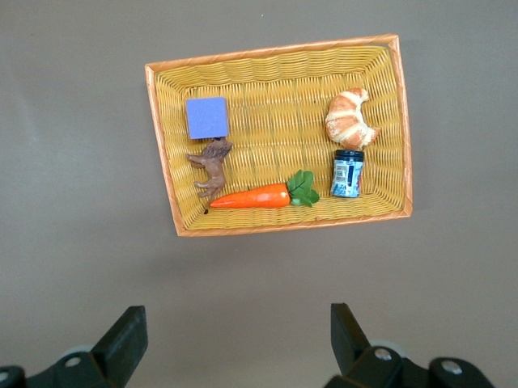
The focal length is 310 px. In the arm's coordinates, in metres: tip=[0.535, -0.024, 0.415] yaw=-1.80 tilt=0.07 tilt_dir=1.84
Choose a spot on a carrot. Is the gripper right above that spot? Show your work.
Carrot: pixel (252, 196)
Where the gripper would land: (266, 196)
Gap right in the image ≈ -0.025 m
Gap up in the image ≈ -0.001 m
Image right, in the arm's axes = (cos(yaw), sin(yaw)) = (cos(-1.80), sin(-1.80)) = (-0.227, -0.974)
Image up, in the arm's axes = (-sin(yaw), cos(yaw)) = (0.974, -0.227)
Move = gap right · image right + gap up · image up = -0.025 · (-0.227, -0.974) + (-0.001) · (0.974, -0.227) = (0.005, 0.025) m
Goal = tip + move = (0.535, -0.024) + (0.005, 0.025) = (0.540, 0.001) m
Length of the move = √(0.005² + 0.025²) = 0.025 m
Lined up (within 0.02 m)? 0.025 ≥ 0.02, so no
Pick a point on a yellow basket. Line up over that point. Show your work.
Yellow basket: pixel (166, 145)
Where the gripper would land: (266, 196)
Gap right in the image ≈ -0.158 m
Gap up in the image ≈ 0.088 m
Image right, in the arm's axes = (cos(yaw), sin(yaw)) = (cos(-1.80), sin(-1.80)) = (-0.227, -0.974)
Image up, in the arm's axes = (-sin(yaw), cos(yaw)) = (0.974, -0.227)
Move = gap right · image right + gap up · image up = -0.158 · (-0.227, -0.974) + 0.088 · (0.974, -0.227) = (0.122, 0.134) m
Goal = tip + move = (0.535, -0.024) + (0.122, 0.134) = (0.657, 0.110) m
Length of the move = √(0.122² + 0.134²) = 0.181 m
Lined up before the move (within 0.02 m)? 0.181 ≥ 0.02, so no
